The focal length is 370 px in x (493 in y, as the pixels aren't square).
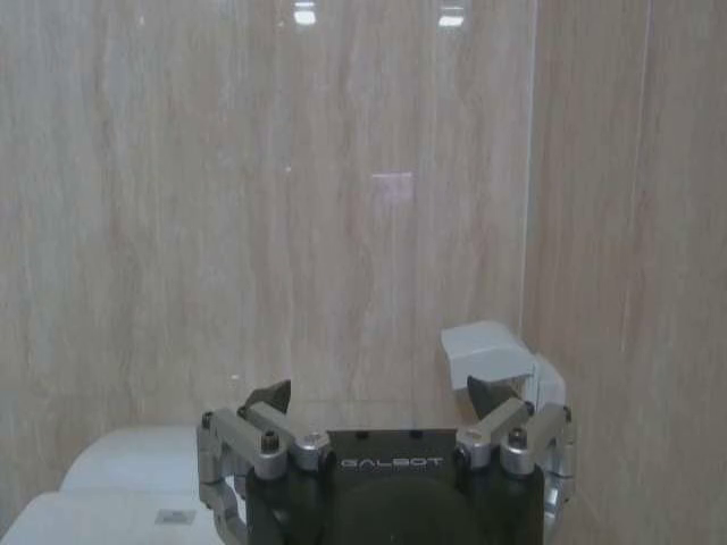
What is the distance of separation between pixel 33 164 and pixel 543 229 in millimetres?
836

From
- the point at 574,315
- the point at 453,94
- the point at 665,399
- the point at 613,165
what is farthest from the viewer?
the point at 453,94

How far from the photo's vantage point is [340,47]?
23.45 inches

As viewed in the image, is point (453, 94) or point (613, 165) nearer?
point (613, 165)

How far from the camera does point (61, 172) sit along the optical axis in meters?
0.616

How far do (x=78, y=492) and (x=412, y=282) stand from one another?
511 millimetres

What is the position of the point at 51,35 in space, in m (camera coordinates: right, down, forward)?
(-0.515, -0.292, 0.594)

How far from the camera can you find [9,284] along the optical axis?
636 millimetres

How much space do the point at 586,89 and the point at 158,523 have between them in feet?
2.071

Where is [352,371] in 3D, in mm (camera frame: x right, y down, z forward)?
(-31, 125, 653)

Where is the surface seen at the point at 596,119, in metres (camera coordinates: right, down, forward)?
(0.267, -0.139, 0.435)

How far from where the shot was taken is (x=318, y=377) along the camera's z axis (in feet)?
2.148

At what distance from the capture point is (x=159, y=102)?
603 millimetres

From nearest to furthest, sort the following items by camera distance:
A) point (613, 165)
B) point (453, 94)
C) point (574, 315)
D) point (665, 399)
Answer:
point (665, 399)
point (613, 165)
point (574, 315)
point (453, 94)

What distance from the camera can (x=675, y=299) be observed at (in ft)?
1.053

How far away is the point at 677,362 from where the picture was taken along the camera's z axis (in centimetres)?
31.7

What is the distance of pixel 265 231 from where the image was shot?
24.70 inches

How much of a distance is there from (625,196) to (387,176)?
0.338 metres

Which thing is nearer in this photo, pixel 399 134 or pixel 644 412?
pixel 644 412

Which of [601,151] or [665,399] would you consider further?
[601,151]

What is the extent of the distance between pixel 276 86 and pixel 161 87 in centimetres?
18.9

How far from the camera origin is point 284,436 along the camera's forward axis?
0.454 ft

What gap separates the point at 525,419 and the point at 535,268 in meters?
0.478
